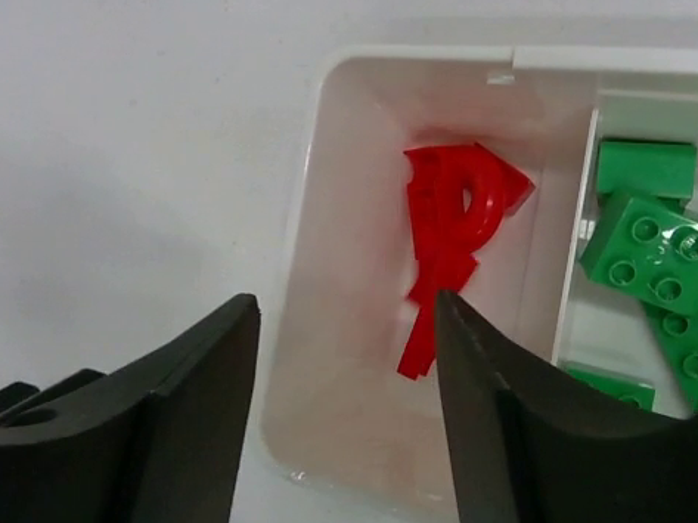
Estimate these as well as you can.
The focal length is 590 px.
What's the distance between the gripper's fingertips and the green lego located at (666, 257)? -> 11.0 cm
